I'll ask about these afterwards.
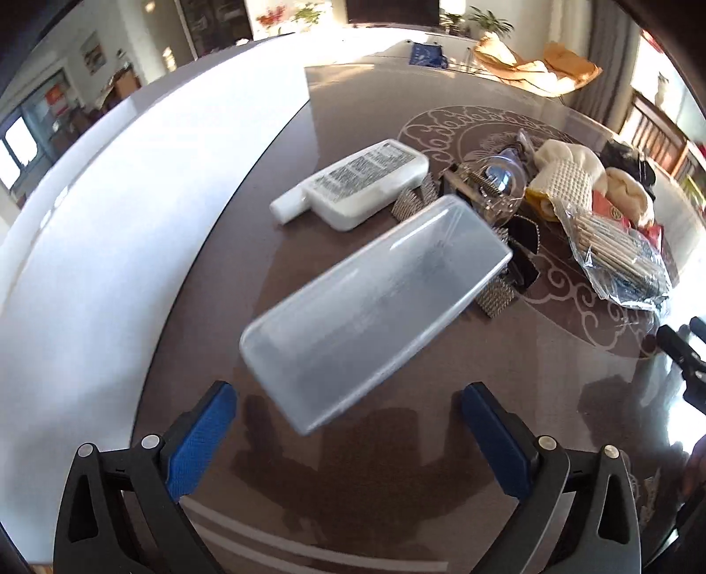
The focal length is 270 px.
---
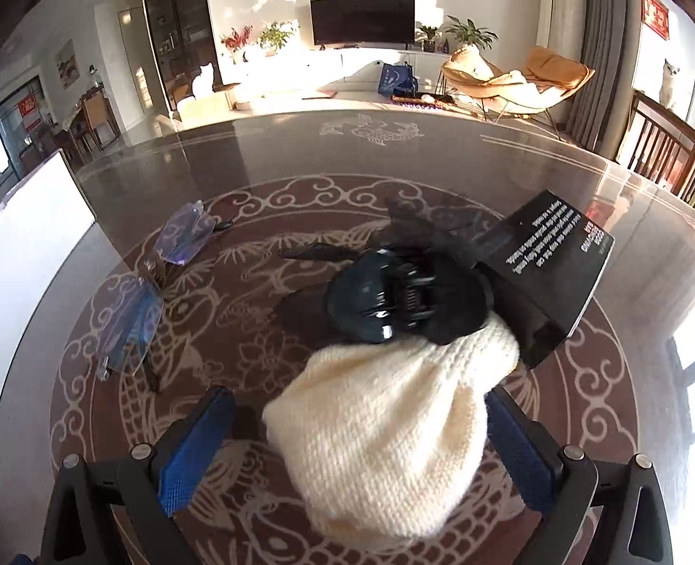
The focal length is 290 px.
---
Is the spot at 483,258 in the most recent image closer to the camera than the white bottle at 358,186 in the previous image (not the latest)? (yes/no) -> Yes.
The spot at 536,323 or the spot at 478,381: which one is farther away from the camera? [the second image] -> The spot at 536,323.
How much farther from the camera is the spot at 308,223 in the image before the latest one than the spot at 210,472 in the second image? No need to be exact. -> 72mm.
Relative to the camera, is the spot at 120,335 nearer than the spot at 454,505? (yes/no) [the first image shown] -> No.
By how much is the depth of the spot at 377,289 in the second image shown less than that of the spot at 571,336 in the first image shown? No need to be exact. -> 34mm.
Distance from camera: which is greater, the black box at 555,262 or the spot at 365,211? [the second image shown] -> The spot at 365,211.
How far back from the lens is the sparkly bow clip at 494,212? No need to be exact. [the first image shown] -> 104mm.
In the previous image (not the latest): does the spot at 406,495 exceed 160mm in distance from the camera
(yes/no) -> No.
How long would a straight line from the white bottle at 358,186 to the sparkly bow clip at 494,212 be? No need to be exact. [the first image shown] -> 86mm.
